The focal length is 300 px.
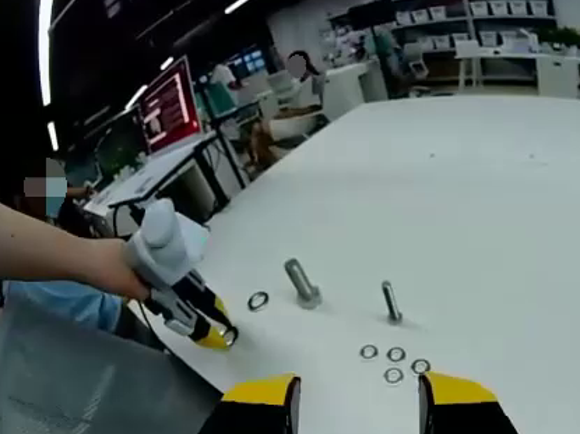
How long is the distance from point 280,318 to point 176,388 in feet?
0.599

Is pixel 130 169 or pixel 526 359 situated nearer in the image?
pixel 526 359

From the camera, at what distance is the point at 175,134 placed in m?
0.854

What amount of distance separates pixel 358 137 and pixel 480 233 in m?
0.583

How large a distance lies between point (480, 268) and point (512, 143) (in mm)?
418

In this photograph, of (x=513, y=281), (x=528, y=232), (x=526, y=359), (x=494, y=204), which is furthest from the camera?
(x=494, y=204)

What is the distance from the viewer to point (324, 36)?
15.873 ft

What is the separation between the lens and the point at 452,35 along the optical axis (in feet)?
13.458

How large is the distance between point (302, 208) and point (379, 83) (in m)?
4.065

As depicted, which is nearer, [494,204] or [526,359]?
[526,359]

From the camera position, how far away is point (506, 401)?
0.537ft

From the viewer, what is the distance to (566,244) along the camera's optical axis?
0.254 metres

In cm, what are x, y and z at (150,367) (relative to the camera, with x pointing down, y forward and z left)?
(20.4, 35.0, 21.1)

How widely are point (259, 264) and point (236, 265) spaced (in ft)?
0.171

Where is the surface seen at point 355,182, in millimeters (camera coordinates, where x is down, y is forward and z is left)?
(-75, 612, -137)

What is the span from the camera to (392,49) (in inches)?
148.10

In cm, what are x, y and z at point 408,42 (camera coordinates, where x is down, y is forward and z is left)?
(-347.3, 468.2, -208.8)

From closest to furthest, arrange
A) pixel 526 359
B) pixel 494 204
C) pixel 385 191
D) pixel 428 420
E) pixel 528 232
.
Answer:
1. pixel 428 420
2. pixel 526 359
3. pixel 528 232
4. pixel 494 204
5. pixel 385 191

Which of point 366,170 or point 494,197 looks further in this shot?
point 366,170

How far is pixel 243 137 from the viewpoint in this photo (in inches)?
121.77

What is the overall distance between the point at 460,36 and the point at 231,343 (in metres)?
5.902

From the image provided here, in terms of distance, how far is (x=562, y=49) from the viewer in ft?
5.732

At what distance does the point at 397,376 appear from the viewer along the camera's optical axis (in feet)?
0.784
